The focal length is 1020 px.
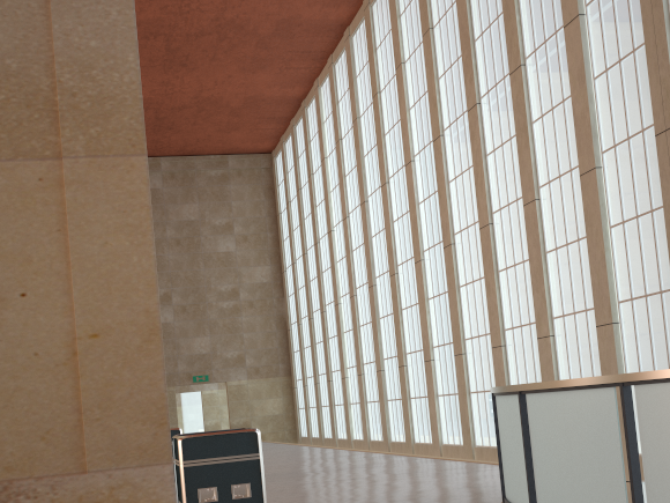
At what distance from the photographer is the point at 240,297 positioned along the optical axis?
202 ft

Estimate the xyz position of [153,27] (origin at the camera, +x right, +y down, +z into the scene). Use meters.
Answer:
(-7.21, -8.85, 41.88)

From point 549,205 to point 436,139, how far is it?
8.37m

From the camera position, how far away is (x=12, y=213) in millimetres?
6769

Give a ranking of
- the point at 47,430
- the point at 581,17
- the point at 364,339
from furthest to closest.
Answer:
the point at 364,339 → the point at 581,17 → the point at 47,430

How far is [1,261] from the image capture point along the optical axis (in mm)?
6702

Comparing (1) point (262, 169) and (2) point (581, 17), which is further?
(1) point (262, 169)

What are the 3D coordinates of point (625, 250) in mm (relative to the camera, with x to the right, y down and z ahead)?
(6295, -24, 22041)

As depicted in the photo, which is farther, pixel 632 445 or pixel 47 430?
pixel 632 445

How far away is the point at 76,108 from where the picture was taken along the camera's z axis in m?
6.94

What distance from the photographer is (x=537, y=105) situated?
26109 millimetres

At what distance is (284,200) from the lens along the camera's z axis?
60.8m

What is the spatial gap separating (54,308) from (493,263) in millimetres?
23247

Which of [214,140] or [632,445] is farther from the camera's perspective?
[214,140]

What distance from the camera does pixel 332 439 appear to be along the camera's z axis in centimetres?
5155

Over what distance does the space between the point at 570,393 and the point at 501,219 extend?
1810cm

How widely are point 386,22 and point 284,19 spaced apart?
536 centimetres

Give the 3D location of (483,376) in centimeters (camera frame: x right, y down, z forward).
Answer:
(449, 377, 3060)

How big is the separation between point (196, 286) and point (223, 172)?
23.3 ft

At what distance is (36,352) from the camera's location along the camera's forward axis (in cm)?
665

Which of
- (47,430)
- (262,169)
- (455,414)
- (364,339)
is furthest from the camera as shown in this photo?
(262,169)

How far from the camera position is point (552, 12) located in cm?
2507

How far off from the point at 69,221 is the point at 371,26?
34541 mm
